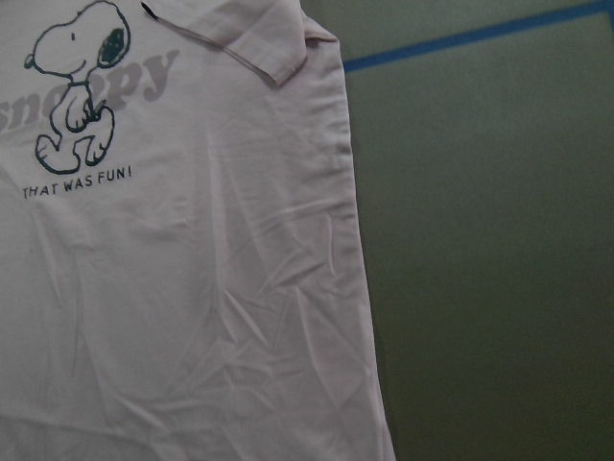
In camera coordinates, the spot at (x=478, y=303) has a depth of twenty-eight centimetres.
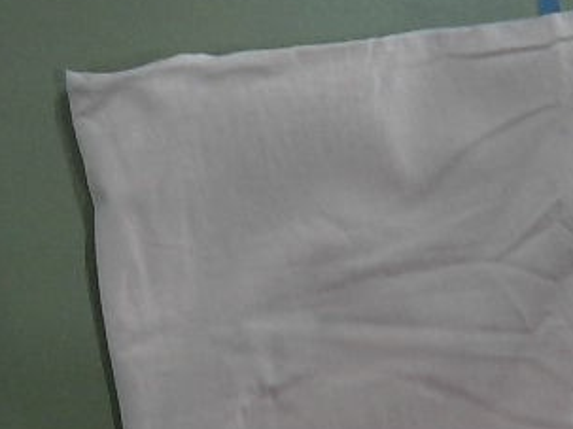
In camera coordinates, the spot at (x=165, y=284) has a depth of thirty-four centimetres.
